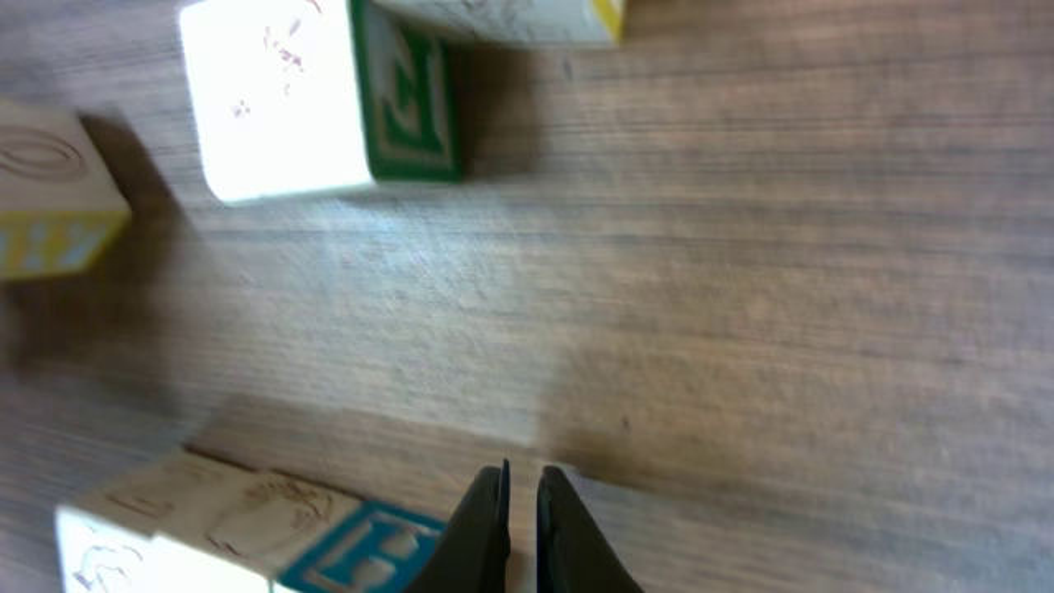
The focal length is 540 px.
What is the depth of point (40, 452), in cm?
16.7
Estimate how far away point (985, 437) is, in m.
0.080
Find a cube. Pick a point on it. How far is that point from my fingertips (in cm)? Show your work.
Where the fingertips would meet: pixel (520, 491), depth ≈ 9.5 cm
Cube: pixel (320, 84), depth ≈ 7.3 cm
Ahead = object depth - fingertip depth = 7.3 - 9.5 = -2.2 cm
Right of the fingertips ≈ -2.8 cm
Down from the fingertips ≈ -6.4 cm
Distance = √(ahead² + right² + down²) = √((-2.2)² + (-2.8)² + (-6.4)²) = 7.3 cm
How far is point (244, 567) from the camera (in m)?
0.098
